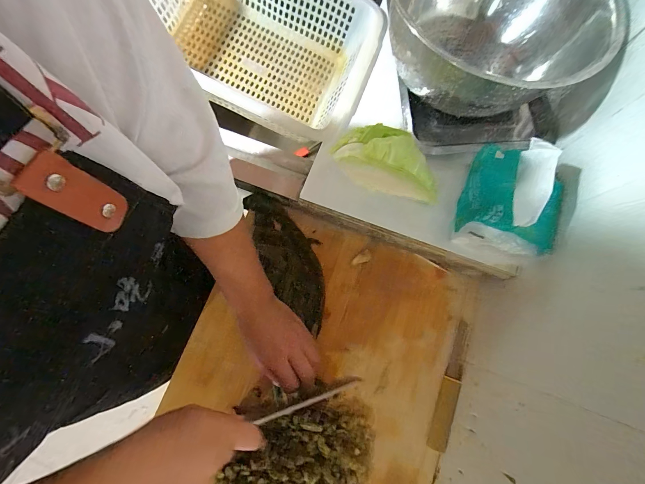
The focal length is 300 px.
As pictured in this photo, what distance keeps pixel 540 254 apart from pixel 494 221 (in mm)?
63

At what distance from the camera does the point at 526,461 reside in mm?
268

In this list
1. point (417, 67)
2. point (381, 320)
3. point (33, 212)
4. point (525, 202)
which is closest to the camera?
point (33, 212)

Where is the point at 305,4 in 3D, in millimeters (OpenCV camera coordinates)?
(-29, -390, 495)

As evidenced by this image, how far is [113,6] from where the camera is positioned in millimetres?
177

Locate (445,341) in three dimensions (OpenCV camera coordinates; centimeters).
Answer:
(18.3, 14.8, 44.9)

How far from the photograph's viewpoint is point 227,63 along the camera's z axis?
510 mm

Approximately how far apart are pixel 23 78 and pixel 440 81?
36.3cm

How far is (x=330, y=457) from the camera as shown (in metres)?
0.40

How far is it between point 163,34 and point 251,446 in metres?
0.37

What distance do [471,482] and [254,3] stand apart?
0.76m

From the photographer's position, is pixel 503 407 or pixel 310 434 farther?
pixel 310 434

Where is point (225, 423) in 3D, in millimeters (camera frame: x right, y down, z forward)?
(-96, 179, 297)

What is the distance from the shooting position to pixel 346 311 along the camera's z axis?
0.46 metres

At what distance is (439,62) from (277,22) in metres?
0.35

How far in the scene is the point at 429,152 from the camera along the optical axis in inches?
15.91

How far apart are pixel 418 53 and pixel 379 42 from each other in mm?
150

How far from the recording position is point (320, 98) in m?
0.52

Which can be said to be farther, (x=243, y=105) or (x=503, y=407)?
(x=243, y=105)

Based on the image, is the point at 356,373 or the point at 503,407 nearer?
the point at 503,407

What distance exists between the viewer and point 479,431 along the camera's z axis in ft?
1.14

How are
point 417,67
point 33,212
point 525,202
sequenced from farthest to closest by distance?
point 417,67, point 525,202, point 33,212

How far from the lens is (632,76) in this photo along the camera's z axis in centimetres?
33.0
